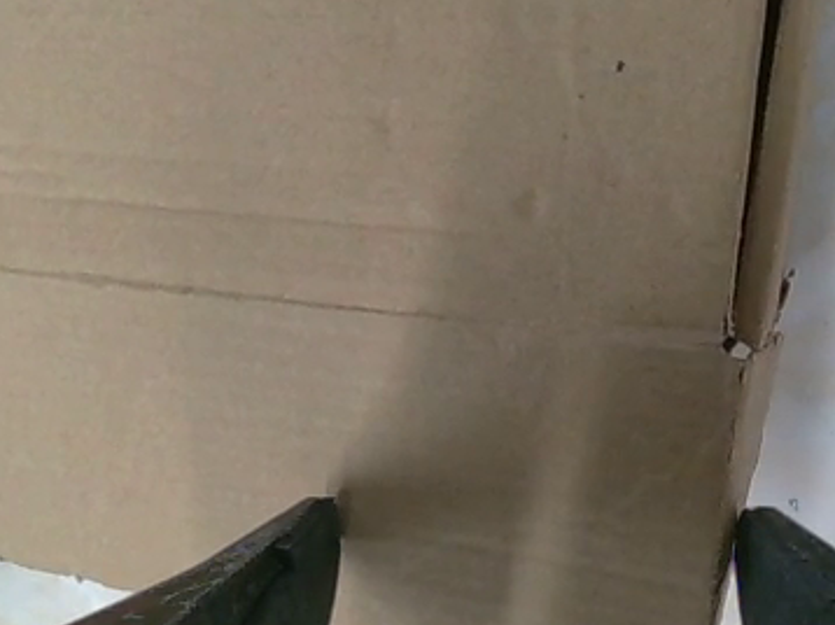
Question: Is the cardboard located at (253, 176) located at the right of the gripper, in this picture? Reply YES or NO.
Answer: NO

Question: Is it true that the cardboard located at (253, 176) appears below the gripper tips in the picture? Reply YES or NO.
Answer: NO.

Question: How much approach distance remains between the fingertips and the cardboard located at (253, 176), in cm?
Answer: Around 4.2 centimeters forward.

